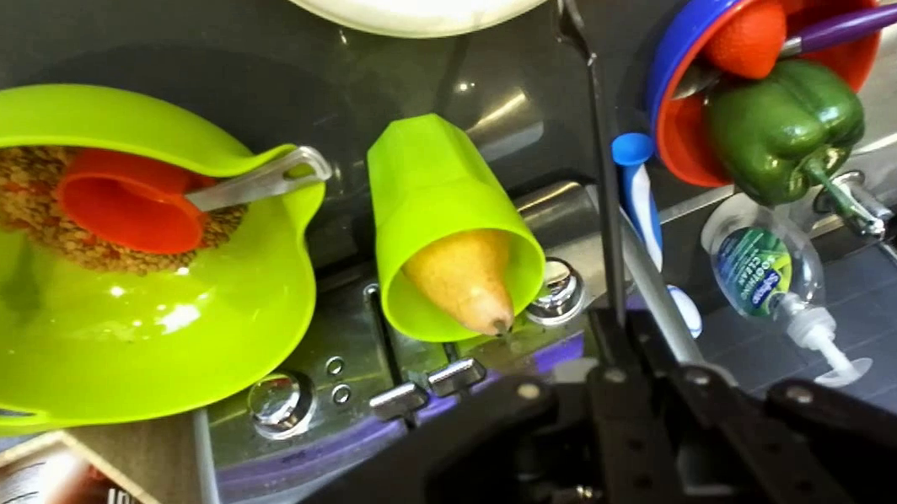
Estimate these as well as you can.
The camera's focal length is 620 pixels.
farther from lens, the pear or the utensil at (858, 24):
the utensil
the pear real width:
4 cm
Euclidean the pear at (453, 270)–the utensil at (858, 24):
26 cm
